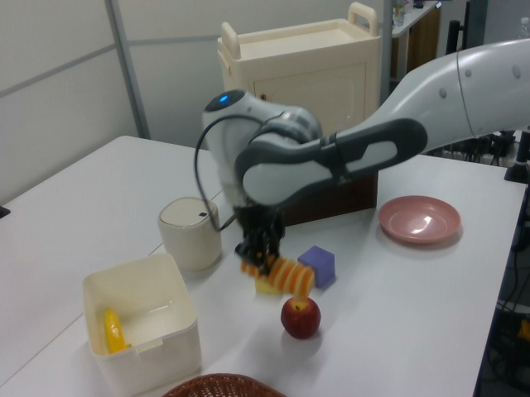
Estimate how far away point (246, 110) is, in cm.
74.6
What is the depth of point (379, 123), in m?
0.623
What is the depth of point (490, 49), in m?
0.603
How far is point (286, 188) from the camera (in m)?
0.677
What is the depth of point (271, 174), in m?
0.669
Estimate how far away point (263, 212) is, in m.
0.855
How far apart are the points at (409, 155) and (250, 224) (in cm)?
32.5
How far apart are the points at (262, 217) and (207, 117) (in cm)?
20.3
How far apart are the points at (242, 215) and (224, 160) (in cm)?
11.8
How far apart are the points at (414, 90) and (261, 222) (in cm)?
35.3
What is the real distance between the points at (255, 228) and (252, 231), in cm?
1.4
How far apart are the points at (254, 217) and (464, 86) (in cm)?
39.5
